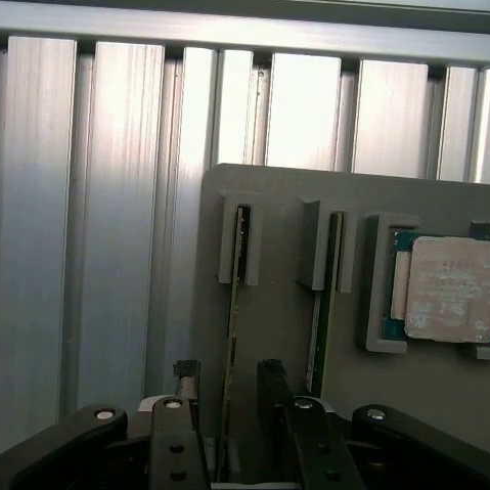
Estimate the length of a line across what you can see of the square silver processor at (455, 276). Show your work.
Real size ≈ 4.4 cm
Opposite edges: (449, 342), (459, 237)
Size in pixels = √((459 - 449)² + (342 - 237)²) = 105 px
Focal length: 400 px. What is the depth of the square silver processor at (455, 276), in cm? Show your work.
Depth = focal length · real size / size in pixels = 400 · 4.4 / 105 = 16.8 cm
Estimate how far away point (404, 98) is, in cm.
18.2
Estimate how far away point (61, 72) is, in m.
0.18
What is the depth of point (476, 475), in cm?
7.6
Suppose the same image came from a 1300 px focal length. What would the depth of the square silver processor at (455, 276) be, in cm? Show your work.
Depth = focal length · real size / size in pixels = 1300 · 4.4 / 105 = 54.5 cm
